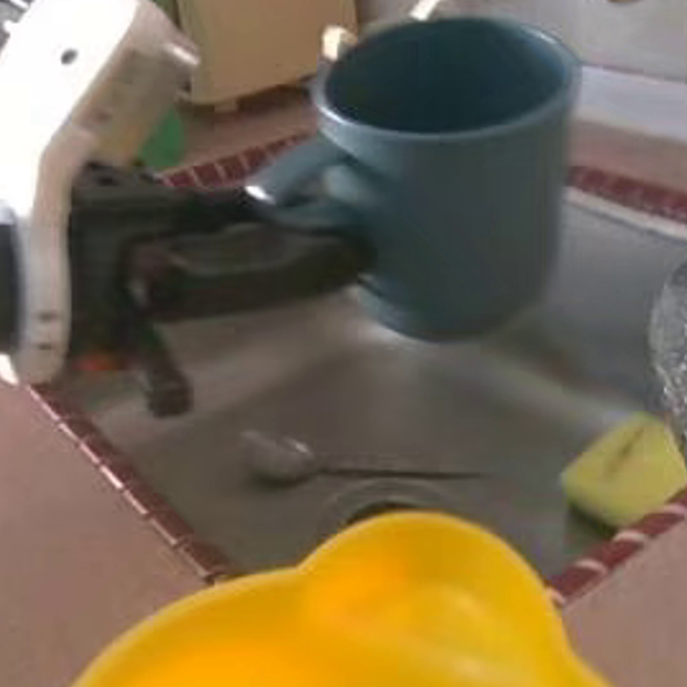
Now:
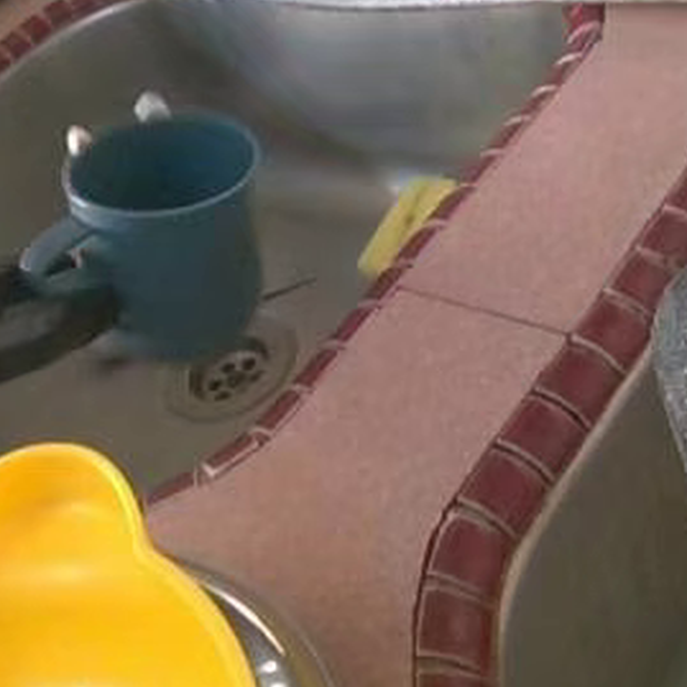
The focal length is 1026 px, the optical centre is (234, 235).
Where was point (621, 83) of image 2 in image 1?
out of view
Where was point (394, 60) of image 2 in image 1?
hidden
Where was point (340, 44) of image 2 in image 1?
[614, 260]
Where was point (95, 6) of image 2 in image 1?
hidden
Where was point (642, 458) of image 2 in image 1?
out of view
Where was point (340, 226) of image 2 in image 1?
[536, 431]
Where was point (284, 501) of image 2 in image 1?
hidden
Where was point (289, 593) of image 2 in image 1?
out of view
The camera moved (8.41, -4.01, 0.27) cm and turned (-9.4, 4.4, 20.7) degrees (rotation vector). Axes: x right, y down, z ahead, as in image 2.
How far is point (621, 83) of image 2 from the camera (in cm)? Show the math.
In image 1: out of view, so can't triangulate
Estimated depth ≈ 37.2 cm
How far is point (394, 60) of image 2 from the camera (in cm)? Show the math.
In image 1: hidden, so can't triangulate
Estimated depth ≈ 54.6 cm
